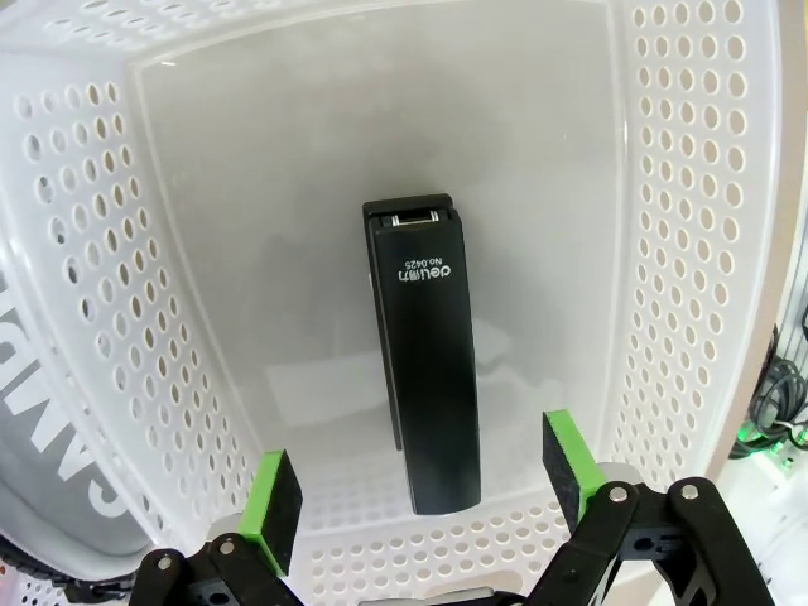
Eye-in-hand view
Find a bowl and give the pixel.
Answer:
I can't tell, because I don't see any bowl.
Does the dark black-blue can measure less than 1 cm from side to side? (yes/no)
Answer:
There isn't a dark black-blue can in this view.
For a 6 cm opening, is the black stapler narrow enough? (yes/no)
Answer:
Yes.
